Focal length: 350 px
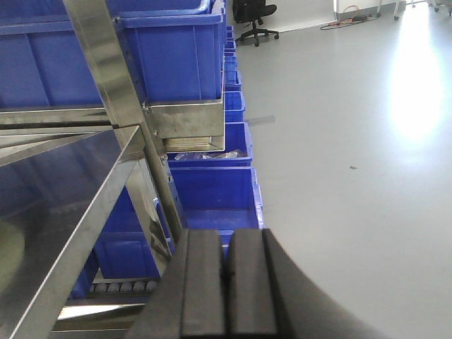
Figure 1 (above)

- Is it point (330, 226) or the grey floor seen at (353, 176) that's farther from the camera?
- the grey floor seen at (353, 176)
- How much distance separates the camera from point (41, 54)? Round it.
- Estimated at 0.6 m.
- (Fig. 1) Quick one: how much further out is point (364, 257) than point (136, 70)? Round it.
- Point (364, 257) is 0.6 m farther back.
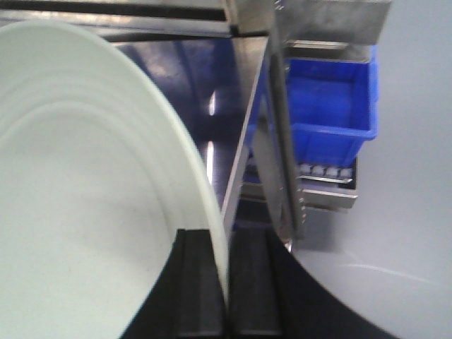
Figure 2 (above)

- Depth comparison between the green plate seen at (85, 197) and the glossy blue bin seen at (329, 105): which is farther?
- The more distant is the glossy blue bin.
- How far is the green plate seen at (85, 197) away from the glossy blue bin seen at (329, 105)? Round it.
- That's roughly 1.1 m.
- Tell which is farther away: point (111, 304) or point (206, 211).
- That would be point (111, 304).
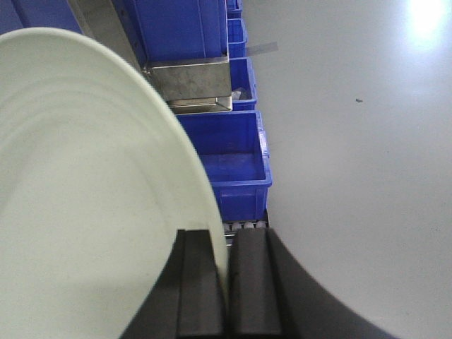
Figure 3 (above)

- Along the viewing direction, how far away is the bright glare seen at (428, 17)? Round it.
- About 2.2 m from the camera.
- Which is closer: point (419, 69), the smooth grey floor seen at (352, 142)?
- The smooth grey floor seen at (352, 142) is nearer.
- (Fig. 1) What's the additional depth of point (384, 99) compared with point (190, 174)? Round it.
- 1.1 m more distance.
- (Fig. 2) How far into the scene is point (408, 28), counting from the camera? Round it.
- The camera is 1.4 m from point (408, 28).
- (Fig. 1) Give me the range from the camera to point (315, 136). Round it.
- The camera is 2.1 m from point (315, 136).
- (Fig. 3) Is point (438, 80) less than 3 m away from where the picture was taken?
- yes
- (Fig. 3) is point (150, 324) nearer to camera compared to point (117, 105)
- yes
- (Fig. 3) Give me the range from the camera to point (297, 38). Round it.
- Around 2.3 m.
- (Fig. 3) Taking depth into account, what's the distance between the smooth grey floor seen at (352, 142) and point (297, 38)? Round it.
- The distance is about 1.1 m.
